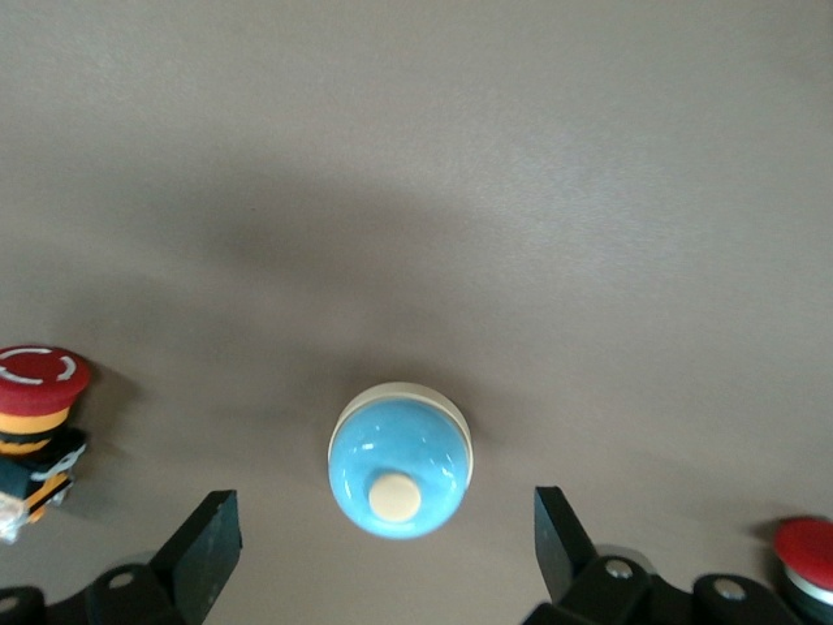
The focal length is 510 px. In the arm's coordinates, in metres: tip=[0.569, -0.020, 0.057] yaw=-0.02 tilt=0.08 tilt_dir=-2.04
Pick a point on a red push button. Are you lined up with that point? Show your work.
Red push button: at (42, 378)
Going straight down, the gripper lands at: (392, 458)
Error right in the picture ≈ -0.141 m
Error up in the picture ≈ 0.028 m
Picture right, in the arm's axes = (cos(yaw), sin(yaw)) = (cos(-0.02), sin(-0.02)) = (1.000, -0.020)
Picture up, in the arm's axes = (-sin(yaw), cos(yaw)) = (0.020, 1.000)
Move = error right × picture right + error up × picture up = -0.141 × (1.000, -0.020) + 0.028 × (0.020, 1.000) = (-0.140, 0.031) m
New position = tip + move = (0.569, -0.020) + (-0.140, 0.031) = (0.429, 0.011) m
Distance to move = √((-0.140)² + 0.031²) = 0.143 m
Lined up (within 0.02 m)? 0.143 ≥ 0.02, so no
